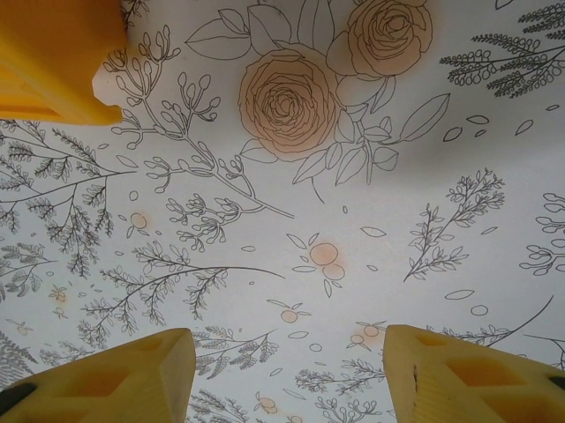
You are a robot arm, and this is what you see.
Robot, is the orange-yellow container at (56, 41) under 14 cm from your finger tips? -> Yep.
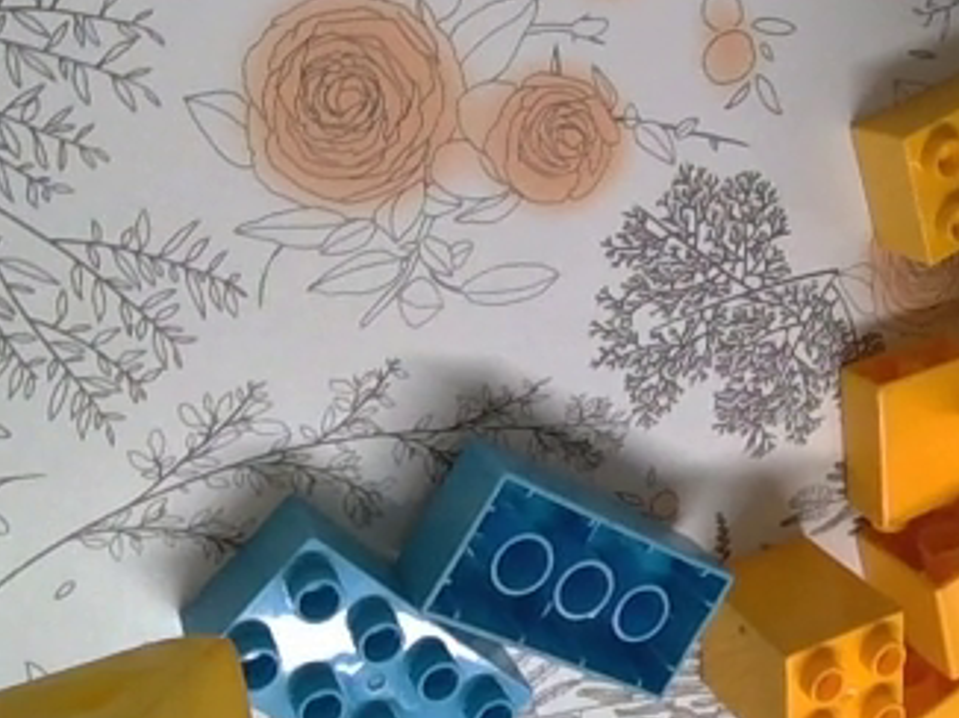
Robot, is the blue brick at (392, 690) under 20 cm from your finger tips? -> Yep.
